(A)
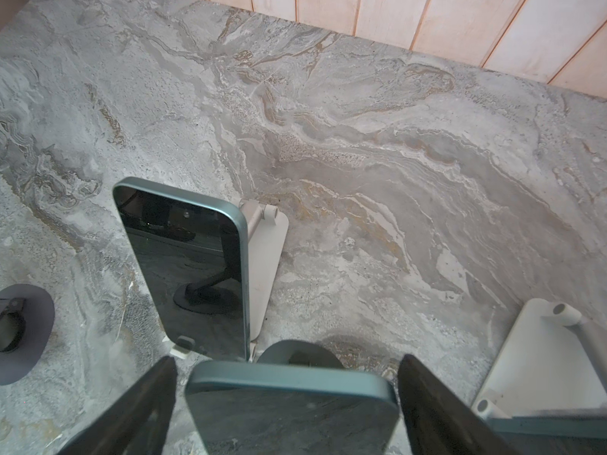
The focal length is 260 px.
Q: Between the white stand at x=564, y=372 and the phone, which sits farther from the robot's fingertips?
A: white stand
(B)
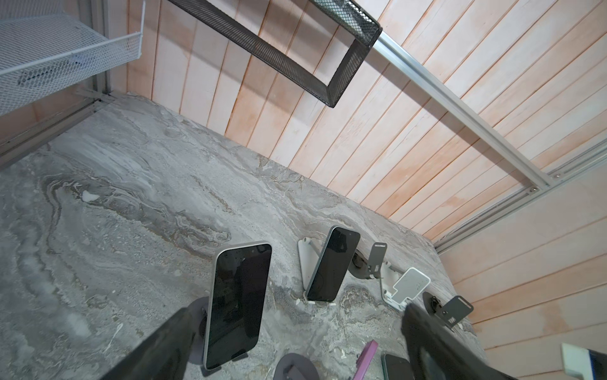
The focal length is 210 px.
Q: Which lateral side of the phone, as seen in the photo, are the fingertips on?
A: left
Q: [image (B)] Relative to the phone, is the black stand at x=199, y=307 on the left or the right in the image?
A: left
